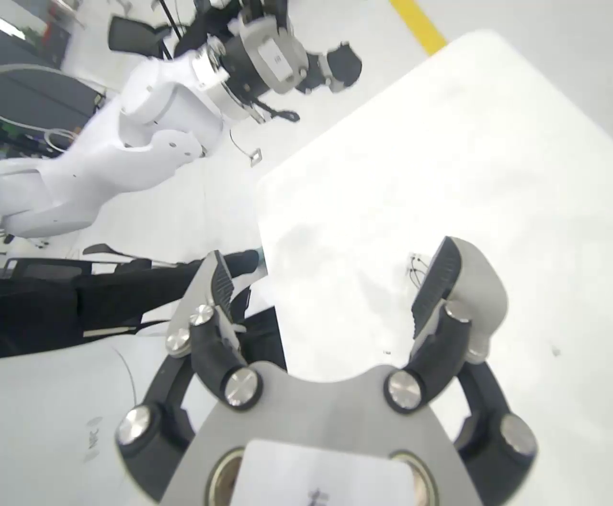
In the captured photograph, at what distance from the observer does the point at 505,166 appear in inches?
12.81

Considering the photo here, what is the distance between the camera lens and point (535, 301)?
10.98 inches

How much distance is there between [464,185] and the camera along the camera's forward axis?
1.135ft

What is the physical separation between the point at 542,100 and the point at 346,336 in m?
0.48

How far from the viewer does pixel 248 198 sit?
5.269 ft

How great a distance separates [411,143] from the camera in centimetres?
40.1

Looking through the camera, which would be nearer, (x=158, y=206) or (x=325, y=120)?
(x=325, y=120)

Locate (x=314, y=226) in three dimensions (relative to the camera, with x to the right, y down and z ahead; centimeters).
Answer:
(-2.3, -2.3, 46.4)

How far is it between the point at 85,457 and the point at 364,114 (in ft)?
2.15

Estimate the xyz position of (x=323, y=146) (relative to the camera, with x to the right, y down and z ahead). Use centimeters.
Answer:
(-0.5, -21.2, 49.9)

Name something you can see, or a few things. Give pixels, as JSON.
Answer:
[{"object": "zip tie", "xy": [415, 269]}]

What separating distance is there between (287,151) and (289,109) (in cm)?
35.9

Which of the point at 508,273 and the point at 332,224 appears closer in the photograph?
the point at 508,273

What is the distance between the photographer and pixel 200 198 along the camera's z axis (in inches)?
74.60

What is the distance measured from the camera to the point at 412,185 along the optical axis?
0.38 meters

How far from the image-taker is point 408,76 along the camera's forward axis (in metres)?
0.43

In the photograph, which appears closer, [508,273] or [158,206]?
[508,273]

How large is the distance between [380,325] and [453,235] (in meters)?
0.19
